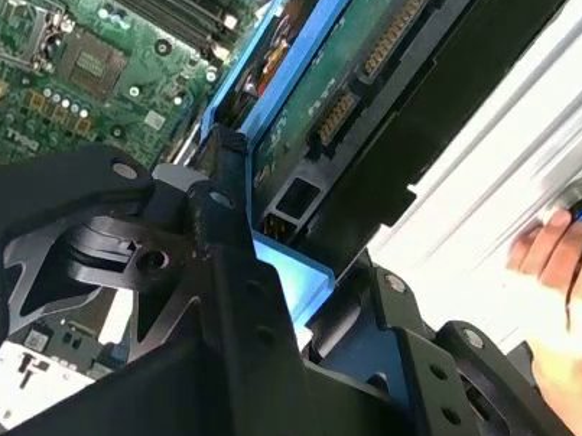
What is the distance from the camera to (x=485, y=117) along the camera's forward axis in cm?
44.0

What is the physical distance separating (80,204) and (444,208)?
0.419 metres

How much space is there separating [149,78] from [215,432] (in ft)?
1.207

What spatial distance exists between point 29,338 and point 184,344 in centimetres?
29.6

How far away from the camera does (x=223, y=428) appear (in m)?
0.067

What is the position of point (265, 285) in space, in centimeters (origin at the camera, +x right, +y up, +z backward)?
(-0.4, -1.1, -9.2)

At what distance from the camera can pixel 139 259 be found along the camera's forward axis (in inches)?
4.16

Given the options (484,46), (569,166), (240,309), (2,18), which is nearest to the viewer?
(240,309)

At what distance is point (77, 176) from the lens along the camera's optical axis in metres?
0.098

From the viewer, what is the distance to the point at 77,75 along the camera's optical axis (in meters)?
0.398

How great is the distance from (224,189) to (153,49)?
0.992 ft

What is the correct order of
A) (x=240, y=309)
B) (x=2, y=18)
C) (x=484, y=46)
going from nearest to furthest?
(x=240, y=309) → (x=484, y=46) → (x=2, y=18)

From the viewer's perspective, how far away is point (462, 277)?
0.519 meters

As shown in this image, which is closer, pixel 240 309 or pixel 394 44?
pixel 240 309

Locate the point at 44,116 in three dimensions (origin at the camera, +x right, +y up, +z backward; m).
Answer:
(-0.185, 0.076, -0.414)

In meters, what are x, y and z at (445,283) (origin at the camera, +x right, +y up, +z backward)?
(0.136, -0.058, -0.523)

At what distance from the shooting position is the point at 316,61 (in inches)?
5.57

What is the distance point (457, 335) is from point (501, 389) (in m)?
0.014

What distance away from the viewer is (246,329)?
8.0 cm

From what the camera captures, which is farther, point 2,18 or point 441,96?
point 2,18

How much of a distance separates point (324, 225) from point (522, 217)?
1.314 ft

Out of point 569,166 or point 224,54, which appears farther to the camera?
point 569,166

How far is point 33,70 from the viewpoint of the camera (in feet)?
1.276
